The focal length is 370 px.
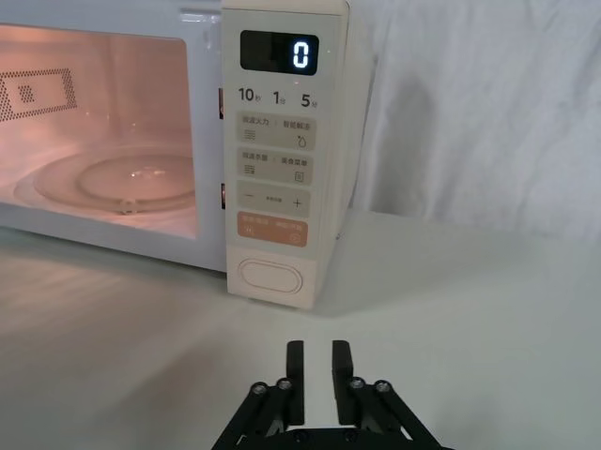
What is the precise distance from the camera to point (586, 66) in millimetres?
492

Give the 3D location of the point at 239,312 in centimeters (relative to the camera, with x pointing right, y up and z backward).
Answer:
(-5.5, -7.8, -33.8)

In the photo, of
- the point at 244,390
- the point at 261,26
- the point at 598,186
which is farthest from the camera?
the point at 598,186

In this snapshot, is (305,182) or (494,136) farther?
(494,136)

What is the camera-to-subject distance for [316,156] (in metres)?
0.26

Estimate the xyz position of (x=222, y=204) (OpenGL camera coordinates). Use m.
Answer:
(-0.064, 0.019, -0.305)

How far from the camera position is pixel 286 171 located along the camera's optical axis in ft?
0.90

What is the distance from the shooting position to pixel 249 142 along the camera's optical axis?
0.887ft

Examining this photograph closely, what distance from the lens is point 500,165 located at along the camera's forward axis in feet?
1.85

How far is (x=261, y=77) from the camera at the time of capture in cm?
24.8

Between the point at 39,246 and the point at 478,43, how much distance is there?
611mm

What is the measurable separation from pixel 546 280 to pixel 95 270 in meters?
0.50

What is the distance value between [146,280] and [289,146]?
0.688 feet

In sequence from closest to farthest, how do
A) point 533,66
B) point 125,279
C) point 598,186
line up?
point 125,279, point 533,66, point 598,186

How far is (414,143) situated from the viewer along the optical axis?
582 mm

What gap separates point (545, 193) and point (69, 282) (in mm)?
649

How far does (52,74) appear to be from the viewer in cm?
49.1

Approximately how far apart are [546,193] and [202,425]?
583mm

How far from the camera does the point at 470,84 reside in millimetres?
531

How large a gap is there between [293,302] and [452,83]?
1.354 feet

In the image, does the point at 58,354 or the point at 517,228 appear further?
the point at 517,228

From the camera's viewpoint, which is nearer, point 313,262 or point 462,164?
point 313,262

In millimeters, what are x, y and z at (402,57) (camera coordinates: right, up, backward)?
(149, 248, -535)
